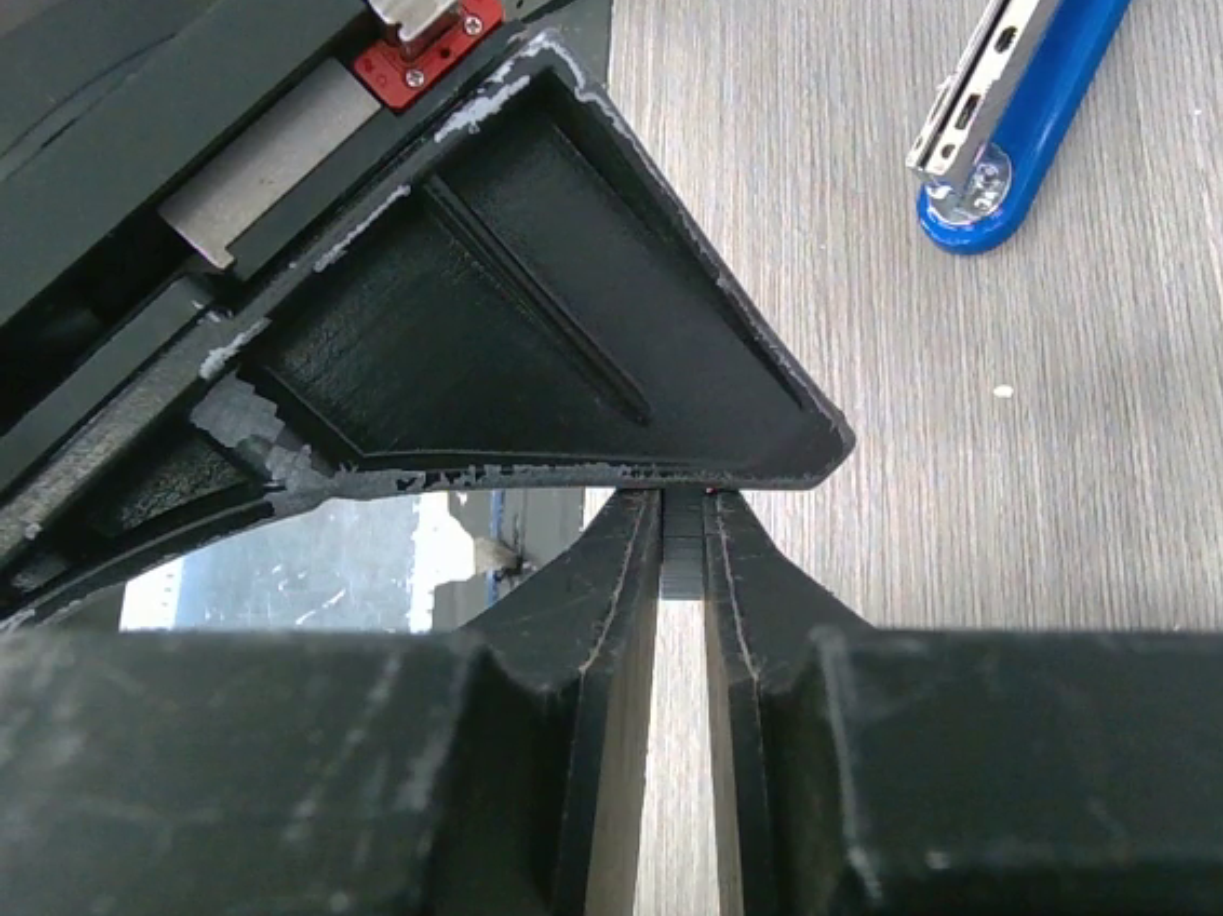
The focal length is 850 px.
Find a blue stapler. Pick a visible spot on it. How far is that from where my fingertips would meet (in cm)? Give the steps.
Where the fingertips would meet: pixel (678, 503), depth ~ 14.9 cm
Blue stapler: pixel (982, 154), depth ~ 26.6 cm
Ahead = object depth - fingertip depth = 26.6 - 14.9 = 11.7 cm
Right of the fingertips ~ 9.3 cm
Down from the fingertips ~ -9.6 cm
Straight-line distance = sqrt(ahead**2 + right**2 + down**2) = sqrt(11.7**2 + 9.3**2 + (-9.6)**2) = 17.8 cm
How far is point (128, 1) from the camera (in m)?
0.10
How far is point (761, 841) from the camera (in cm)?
6.1
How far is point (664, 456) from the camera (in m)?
0.13
